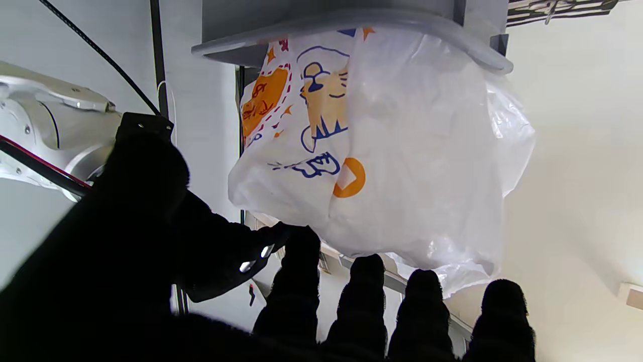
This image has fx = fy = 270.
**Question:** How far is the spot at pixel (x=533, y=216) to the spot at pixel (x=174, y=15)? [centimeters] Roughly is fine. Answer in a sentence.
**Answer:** Measured point to point, the spot at pixel (x=533, y=216) and the spot at pixel (x=174, y=15) are 116cm apart.

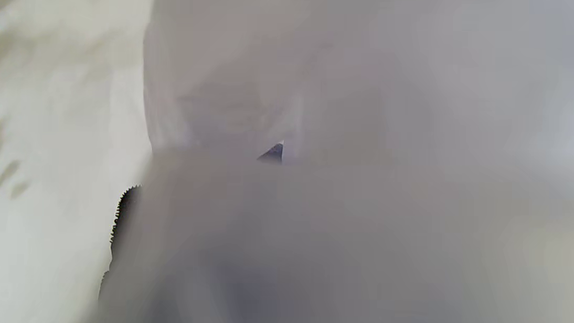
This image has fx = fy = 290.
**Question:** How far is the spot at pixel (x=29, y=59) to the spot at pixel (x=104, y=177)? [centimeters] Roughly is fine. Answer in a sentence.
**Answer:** Measured point to point, the spot at pixel (x=29, y=59) and the spot at pixel (x=104, y=177) are 13cm apart.

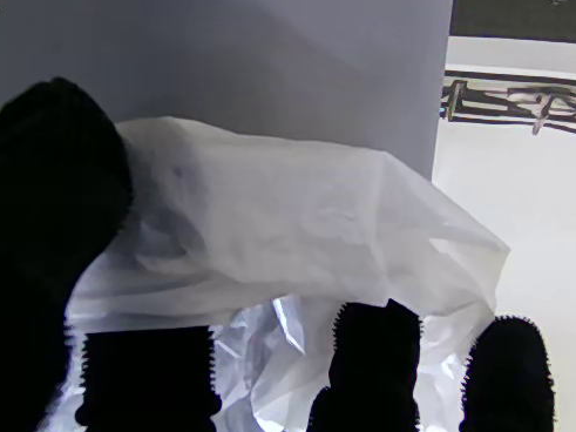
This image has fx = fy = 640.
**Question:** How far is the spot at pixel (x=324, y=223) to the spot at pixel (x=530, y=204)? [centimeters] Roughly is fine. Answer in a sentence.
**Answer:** Measured point to point, the spot at pixel (x=324, y=223) and the spot at pixel (x=530, y=204) are 48cm apart.

